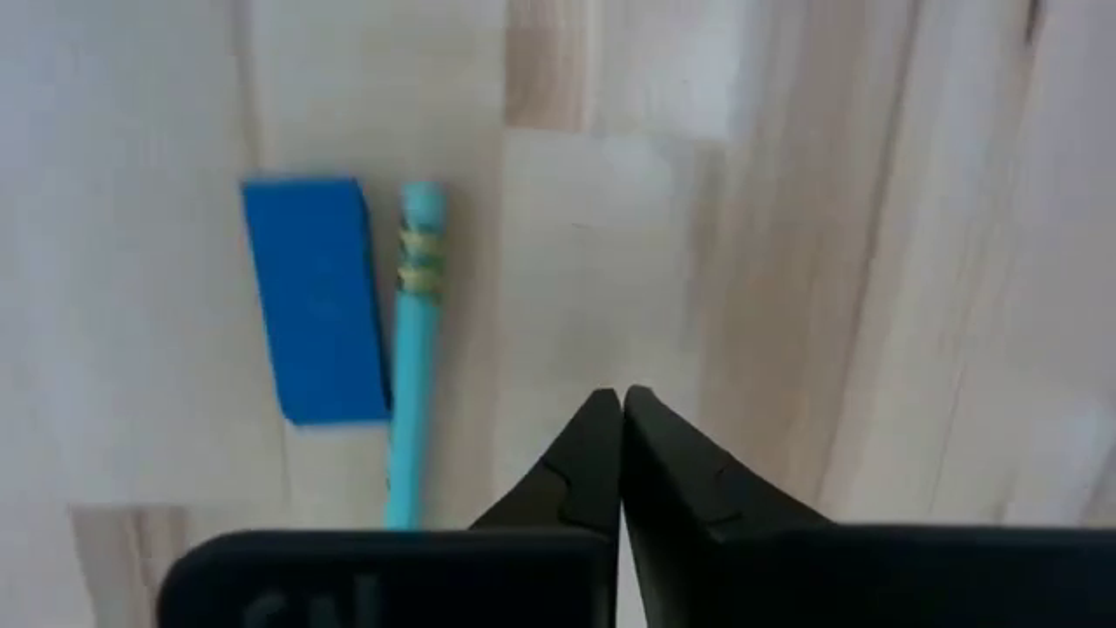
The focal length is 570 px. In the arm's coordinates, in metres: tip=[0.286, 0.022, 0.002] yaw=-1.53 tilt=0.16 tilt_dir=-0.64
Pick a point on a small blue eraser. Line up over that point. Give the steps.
Small blue eraser: pixel (314, 323)
Spot straight below the gripper: (610, 392)
Offset right in the image ≈ -0.056 m
Offset up in the image ≈ 0.018 m
Image right, in the arm's axes = (cos(yaw), sin(yaw)) = (cos(-1.53), sin(-1.53)) = (0.041, -0.999)
Image up, in the arm's axes = (-sin(yaw), cos(yaw)) = (0.999, 0.041)
Move = offset right × image right + offset up × image up = -0.056 × (0.041, -0.999) + 0.018 × (0.999, 0.041) = (0.016, 0.057) m
Goal = tip + move = (0.286, 0.022) + (0.016, 0.057) = (0.302, 0.079) m
Distance to move = √(0.016² + 0.057²) = 0.059 m
Lined up before the move (within 0.02 m)? 0.059 ≥ 0.02, so no
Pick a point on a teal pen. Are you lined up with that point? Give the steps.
Teal pen: pixel (414, 349)
Spot straight below the gripper: (610, 392)
Offset right in the image ≈ -0.040 m
Offset up in the image ≈ 0.013 m
Image right, in the arm's axes = (cos(yaw), sin(yaw)) = (cos(-1.53), sin(-1.53)) = (0.041, -0.999)
Image up, in the arm's axes = (-sin(yaw), cos(yaw)) = (0.999, 0.041)
Move = offset right × image right + offset up × image up = -0.040 × (0.041, -0.999) + 0.013 × (0.999, 0.041) = (0.011, 0.040) m
Goal = tip + move = (0.286, 0.022) + (0.011, 0.040) = (0.297, 0.062) m
Distance to move = √(0.011² + 0.040²) = 0.041 m
Lined up (within 0.02 m)? 0.041 ≥ 0.02, so no
